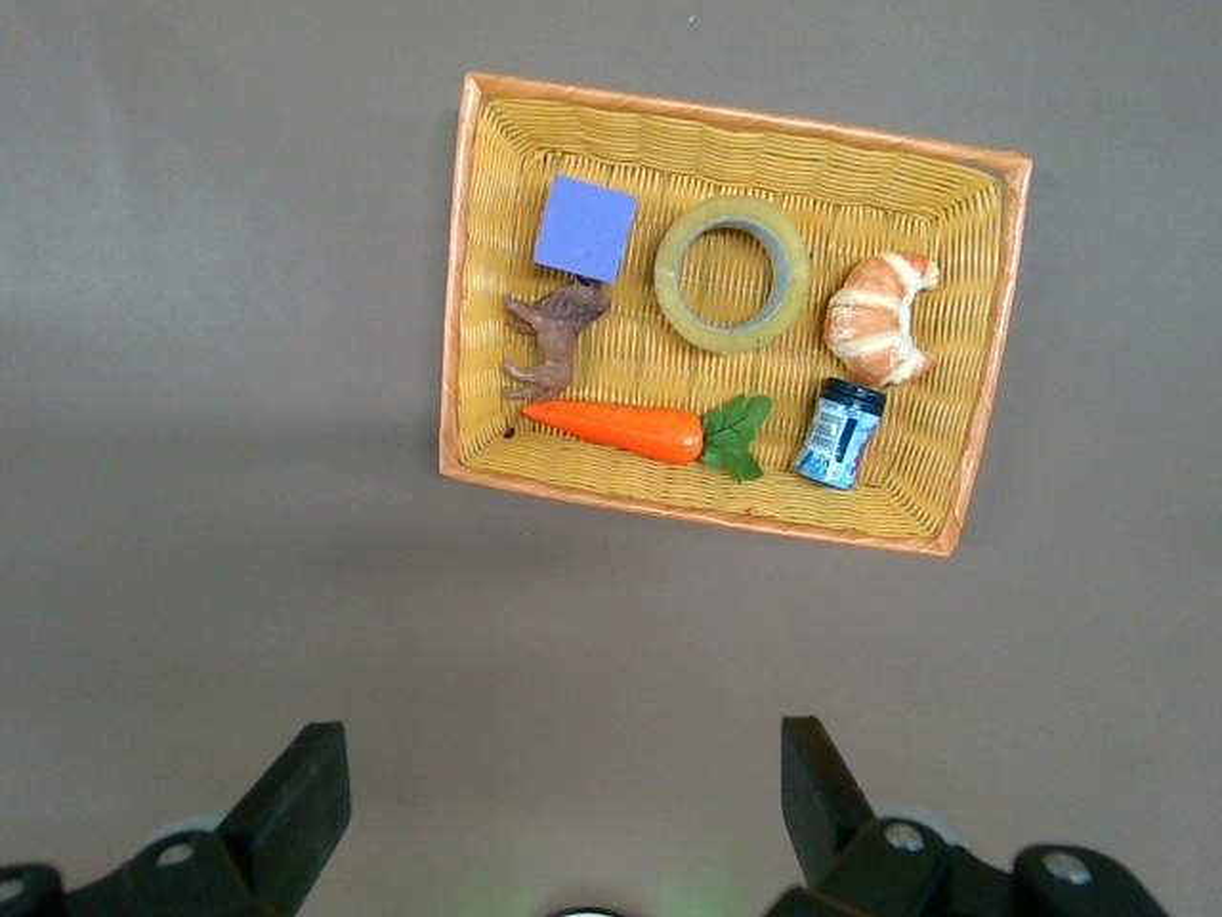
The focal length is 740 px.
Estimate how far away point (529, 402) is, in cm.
58.4
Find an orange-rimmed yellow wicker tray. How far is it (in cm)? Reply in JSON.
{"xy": [863, 191], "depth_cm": 54.3}
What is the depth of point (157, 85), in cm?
56.8
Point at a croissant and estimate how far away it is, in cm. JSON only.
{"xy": [867, 333], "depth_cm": 53.5}
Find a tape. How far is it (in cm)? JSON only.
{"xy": [728, 211], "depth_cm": 52.5}
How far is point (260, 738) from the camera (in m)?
0.66
